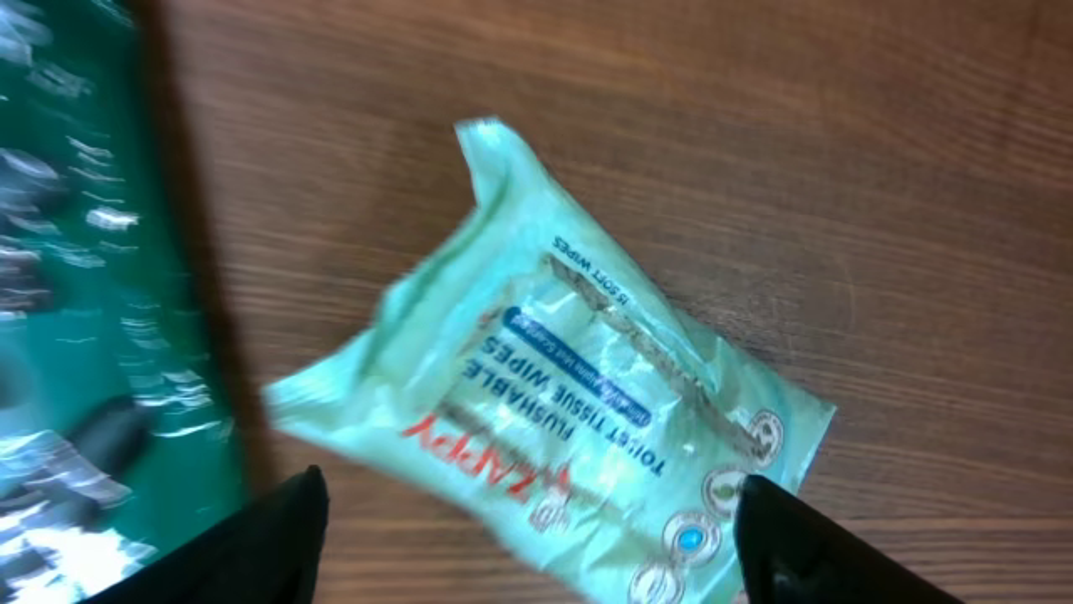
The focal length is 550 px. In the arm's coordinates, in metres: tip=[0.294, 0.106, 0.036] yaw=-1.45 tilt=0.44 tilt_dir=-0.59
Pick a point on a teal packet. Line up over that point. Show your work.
Teal packet: at (530, 391)
Going straight down, the gripper lands at: (499, 450)
Error right in the image ≈ 0.007 m
Error up in the image ≈ 0.013 m
Image right, in the arm's axes = (cos(yaw), sin(yaw)) = (cos(-1.45), sin(-1.45)) = (0.121, -0.993)
Image up, in the arm's axes = (-sin(yaw), cos(yaw)) = (0.993, 0.121)
Move = error right × image right + error up × image up = 0.007 × (0.121, -0.993) + 0.013 × (0.993, 0.121) = (0.014, -0.005) m
Goal = tip + move = (0.294, 0.106) + (0.014, -0.005) = (0.308, 0.101) m
Length of the move = √(0.014² + (-0.005)²) = 0.015 m
Already lined up (within 0.02 m)? 0.015 < 0.02, so yes
